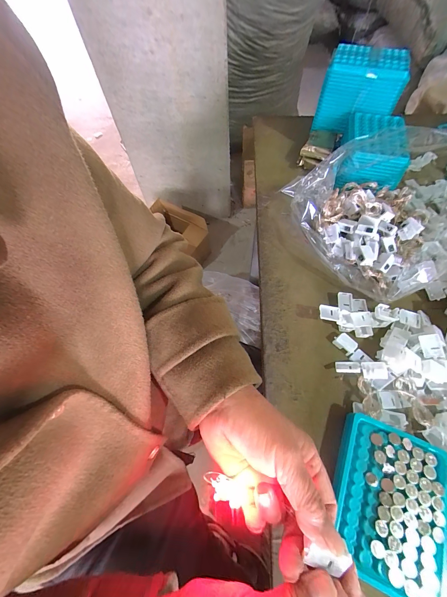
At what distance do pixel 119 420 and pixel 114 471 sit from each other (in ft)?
0.135

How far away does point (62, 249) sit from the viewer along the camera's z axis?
16.1 cm

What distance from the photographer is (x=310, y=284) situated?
374mm

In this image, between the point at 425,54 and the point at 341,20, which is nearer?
the point at 425,54

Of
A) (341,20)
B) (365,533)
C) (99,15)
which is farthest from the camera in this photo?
(341,20)

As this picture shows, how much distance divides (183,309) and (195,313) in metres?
0.012

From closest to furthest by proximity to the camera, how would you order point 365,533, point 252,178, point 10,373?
1. point 10,373
2. point 365,533
3. point 252,178

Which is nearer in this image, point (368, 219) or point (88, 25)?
point (368, 219)

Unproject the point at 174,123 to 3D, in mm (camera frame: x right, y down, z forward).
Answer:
(-177, -628, 888)

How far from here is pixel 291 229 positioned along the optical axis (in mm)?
419

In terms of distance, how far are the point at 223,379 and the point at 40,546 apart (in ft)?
0.576

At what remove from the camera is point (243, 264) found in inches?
47.84

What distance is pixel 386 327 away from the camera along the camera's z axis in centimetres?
32.6

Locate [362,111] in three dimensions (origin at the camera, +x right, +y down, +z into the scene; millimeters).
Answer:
(240, -322, 427)

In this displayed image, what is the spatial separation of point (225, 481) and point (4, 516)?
133mm

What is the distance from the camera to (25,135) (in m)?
0.131

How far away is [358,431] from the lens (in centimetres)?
26.6

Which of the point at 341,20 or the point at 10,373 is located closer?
the point at 10,373

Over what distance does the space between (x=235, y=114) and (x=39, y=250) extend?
1398 mm

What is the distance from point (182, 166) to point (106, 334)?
41.48 inches

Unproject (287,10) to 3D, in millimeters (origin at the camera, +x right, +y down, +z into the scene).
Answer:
(188, -845, 726)

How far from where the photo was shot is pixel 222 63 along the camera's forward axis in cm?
70.8

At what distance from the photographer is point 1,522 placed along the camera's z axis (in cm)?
14.0
